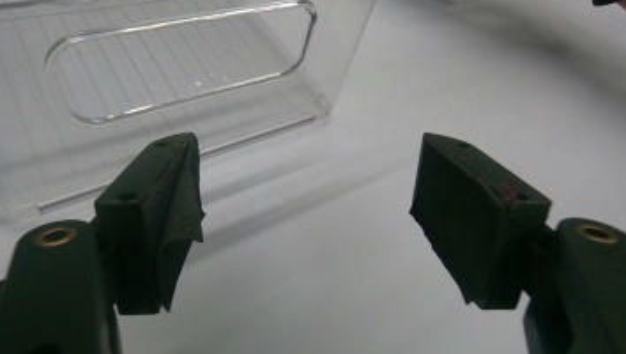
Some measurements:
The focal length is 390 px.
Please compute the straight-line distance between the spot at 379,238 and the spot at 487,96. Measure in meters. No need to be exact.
Roughly 0.14 m.
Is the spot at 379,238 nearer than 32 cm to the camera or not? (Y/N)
Y
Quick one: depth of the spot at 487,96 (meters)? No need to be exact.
It's about 0.25 m away.
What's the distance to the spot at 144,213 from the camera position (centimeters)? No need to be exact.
Looks like 7 cm.
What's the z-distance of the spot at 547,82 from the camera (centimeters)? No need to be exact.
28 cm or so.
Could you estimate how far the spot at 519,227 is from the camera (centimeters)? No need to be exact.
8 cm from the camera.
